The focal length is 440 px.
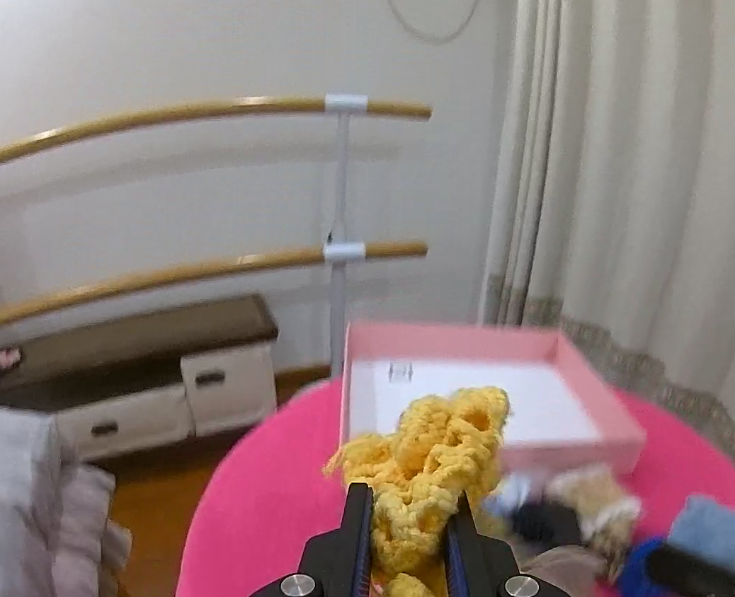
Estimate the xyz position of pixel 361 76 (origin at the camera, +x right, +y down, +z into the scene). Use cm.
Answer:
(-5.0, -101.8, 185.0)

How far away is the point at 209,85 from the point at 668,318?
1.956 m

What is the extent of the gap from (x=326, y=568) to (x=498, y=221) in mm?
2299

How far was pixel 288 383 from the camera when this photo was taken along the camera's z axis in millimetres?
1983

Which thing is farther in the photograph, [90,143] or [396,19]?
[396,19]

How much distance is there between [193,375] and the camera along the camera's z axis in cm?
157.7

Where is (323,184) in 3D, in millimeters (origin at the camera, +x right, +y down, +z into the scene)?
(-199, -513, 1956)

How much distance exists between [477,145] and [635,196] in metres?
0.988

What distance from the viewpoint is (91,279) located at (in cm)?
166.8

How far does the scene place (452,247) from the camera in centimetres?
236.7

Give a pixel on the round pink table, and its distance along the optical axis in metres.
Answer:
[275,532], 0.318 metres

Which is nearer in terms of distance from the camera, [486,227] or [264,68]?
[264,68]

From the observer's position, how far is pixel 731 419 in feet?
3.351

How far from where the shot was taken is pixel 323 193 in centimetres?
196.8

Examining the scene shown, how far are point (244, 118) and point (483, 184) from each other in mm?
1271

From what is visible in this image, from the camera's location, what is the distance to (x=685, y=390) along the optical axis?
4.000ft

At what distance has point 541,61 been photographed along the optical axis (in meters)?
1.729

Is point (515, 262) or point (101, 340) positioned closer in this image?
point (101, 340)
